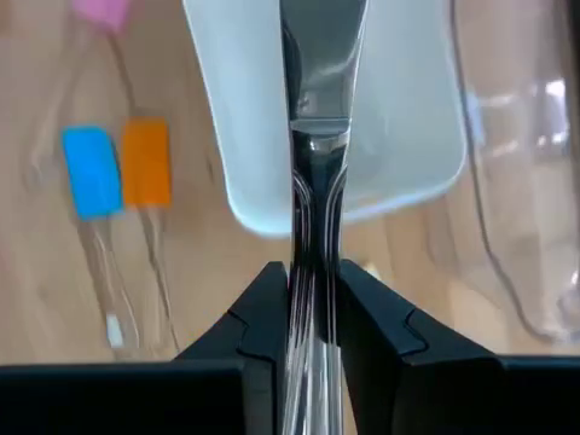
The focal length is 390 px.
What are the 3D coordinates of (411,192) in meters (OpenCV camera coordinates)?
(0.069, -0.014, 0.227)

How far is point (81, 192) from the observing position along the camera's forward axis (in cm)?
26.1

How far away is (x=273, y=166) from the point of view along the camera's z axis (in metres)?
0.286

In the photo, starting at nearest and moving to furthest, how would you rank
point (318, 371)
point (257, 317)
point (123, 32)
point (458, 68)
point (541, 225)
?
point (257, 317)
point (318, 371)
point (123, 32)
point (458, 68)
point (541, 225)

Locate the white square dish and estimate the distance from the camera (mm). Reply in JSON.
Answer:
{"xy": [401, 157], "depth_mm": 267}

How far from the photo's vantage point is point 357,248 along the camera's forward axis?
0.306m

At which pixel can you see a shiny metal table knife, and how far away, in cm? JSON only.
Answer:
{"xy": [311, 181], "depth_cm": 9.3}

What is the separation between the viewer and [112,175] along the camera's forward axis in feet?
0.866

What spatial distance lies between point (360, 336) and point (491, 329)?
30.6cm

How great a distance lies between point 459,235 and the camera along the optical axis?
32.0cm

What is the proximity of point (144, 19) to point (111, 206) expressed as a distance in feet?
0.421

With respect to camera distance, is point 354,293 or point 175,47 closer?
point 354,293

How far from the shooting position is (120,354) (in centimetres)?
28.3

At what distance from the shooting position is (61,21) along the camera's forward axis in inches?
9.98

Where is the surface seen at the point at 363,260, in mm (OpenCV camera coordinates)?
(56, 33, 308)

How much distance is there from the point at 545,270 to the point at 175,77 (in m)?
0.334

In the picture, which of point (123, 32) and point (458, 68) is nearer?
point (123, 32)

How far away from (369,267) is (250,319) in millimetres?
247

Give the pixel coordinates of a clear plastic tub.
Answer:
(534,206)

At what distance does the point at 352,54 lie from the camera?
0.089 meters
